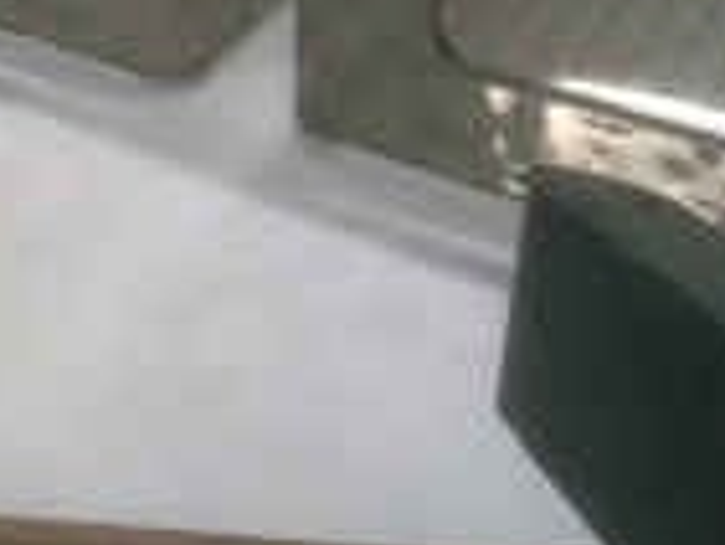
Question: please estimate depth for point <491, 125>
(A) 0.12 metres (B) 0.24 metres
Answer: B

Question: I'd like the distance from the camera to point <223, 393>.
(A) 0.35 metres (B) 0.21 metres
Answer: B

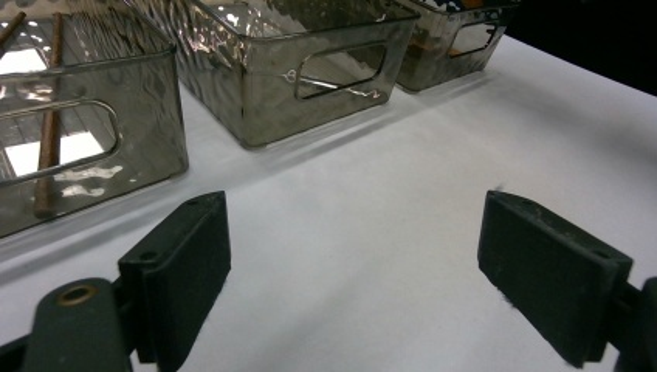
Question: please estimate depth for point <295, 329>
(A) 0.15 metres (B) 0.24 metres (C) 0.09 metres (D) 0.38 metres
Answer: A

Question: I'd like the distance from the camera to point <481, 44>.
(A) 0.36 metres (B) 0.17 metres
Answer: A

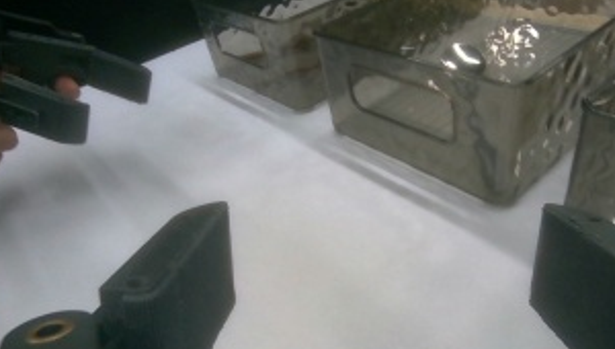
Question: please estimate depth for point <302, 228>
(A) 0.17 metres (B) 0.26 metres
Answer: B

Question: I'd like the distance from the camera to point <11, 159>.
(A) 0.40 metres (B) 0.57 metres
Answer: A

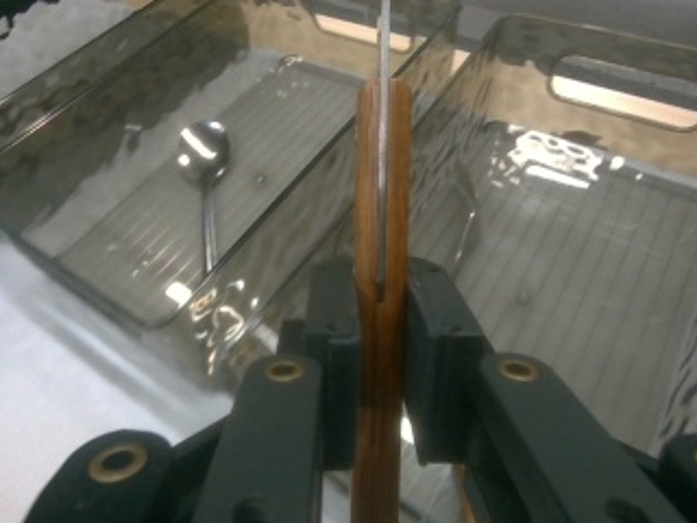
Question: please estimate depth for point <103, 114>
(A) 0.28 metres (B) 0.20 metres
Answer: A

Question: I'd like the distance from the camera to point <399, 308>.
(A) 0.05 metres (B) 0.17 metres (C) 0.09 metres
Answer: C

